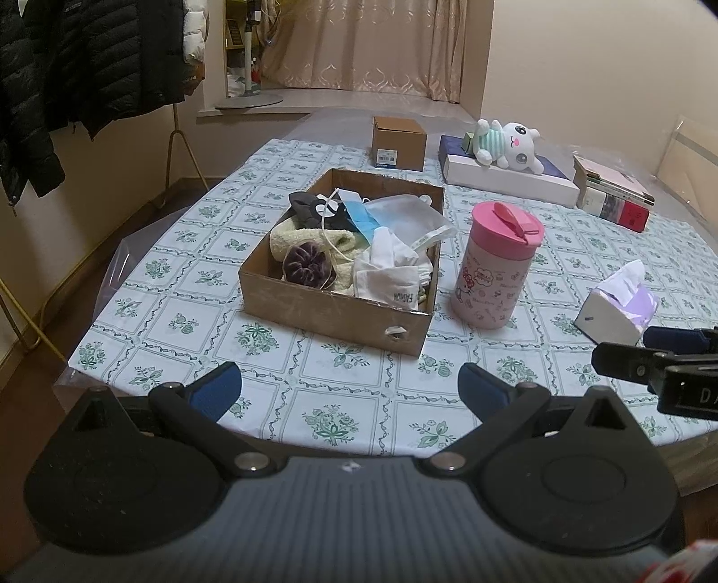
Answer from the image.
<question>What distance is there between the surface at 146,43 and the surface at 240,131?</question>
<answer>973 millimetres.</answer>
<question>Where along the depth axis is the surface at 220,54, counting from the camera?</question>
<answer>1493 millimetres.</answer>
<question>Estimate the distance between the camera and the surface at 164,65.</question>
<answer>733 millimetres.</answer>
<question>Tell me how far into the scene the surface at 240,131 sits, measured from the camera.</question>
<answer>1595 millimetres.</answer>
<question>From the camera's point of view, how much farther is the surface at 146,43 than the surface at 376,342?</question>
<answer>275 millimetres.</answer>
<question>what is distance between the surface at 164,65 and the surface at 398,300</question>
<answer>987 millimetres.</answer>
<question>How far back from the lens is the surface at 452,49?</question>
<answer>1683 millimetres.</answer>
